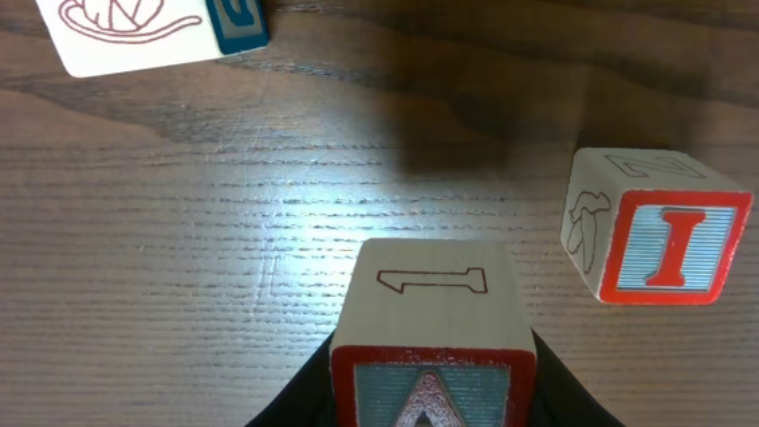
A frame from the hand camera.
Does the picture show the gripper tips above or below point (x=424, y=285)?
The gripper tips appear below point (x=424, y=285) in the picture.
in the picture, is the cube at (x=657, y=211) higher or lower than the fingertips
The cube at (x=657, y=211) is higher in the picture.
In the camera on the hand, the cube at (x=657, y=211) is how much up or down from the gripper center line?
Offset is 2.9 centimetres up.
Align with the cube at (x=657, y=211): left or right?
Hmm, right.
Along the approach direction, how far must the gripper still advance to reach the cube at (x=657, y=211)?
Roughly 1.3 centimetres ahead of the tips.
